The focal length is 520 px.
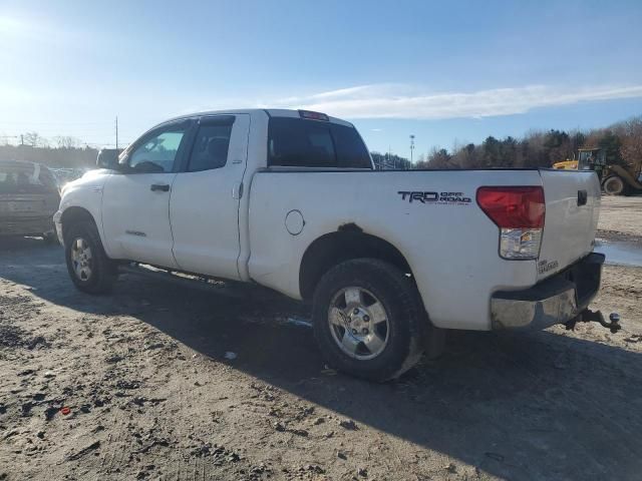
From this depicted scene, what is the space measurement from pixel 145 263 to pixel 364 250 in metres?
2.89

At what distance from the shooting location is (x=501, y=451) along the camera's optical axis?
9.96 feet

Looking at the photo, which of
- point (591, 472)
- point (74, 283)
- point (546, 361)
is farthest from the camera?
point (74, 283)

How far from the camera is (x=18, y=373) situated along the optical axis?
13.5 ft

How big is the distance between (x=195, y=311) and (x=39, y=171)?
6.94 m

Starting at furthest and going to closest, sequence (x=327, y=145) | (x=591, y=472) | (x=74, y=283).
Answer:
(x=74, y=283) → (x=327, y=145) → (x=591, y=472)

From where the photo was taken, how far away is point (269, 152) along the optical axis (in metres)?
4.80

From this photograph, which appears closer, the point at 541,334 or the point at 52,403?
the point at 52,403

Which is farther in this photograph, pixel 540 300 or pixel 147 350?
pixel 147 350

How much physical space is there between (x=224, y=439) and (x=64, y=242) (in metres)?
4.72

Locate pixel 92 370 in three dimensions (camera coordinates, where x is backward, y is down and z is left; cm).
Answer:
(-417, 105, 184)

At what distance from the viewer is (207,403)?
3.63m

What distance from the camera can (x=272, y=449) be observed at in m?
3.05

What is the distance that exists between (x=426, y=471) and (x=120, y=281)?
5.73 m

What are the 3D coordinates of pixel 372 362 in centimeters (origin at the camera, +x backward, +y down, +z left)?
(-389, 92, -39)

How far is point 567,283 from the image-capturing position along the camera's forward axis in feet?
12.1

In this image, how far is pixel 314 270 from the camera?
14.4 ft

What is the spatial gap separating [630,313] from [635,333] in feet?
2.54

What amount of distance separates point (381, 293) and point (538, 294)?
105cm

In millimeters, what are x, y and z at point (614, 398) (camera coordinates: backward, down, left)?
(-3756, 1147, -2130)

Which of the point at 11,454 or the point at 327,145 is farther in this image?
the point at 327,145

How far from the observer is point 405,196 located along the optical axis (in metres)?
3.57

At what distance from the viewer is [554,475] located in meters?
2.80
